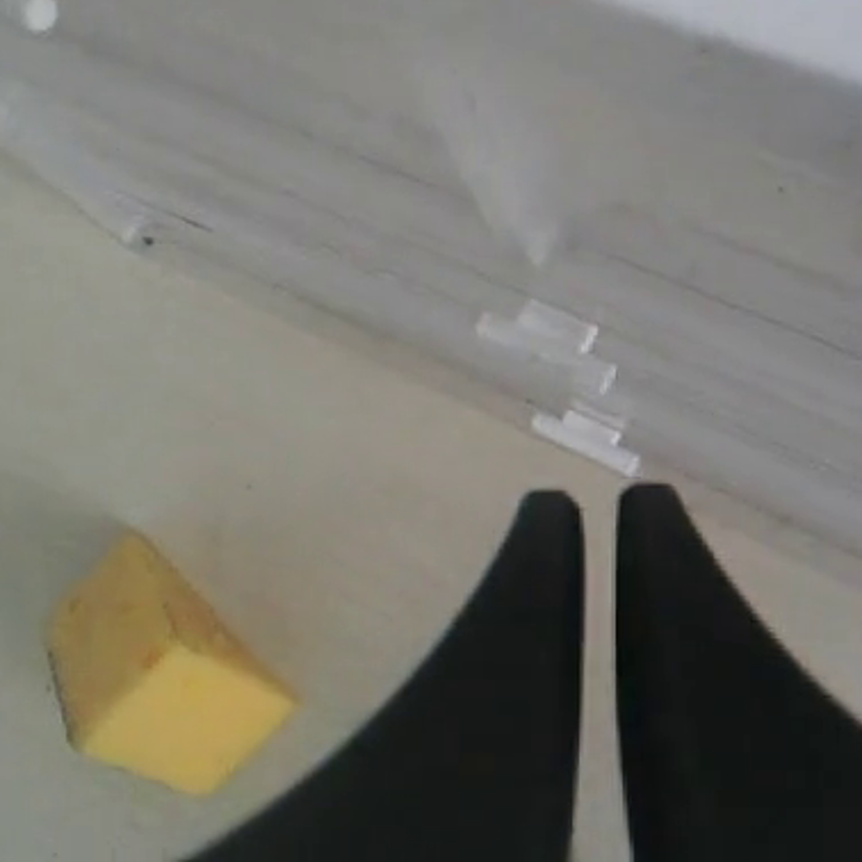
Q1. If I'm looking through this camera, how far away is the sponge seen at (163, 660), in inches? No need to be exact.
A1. 10

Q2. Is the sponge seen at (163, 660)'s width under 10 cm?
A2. Yes.

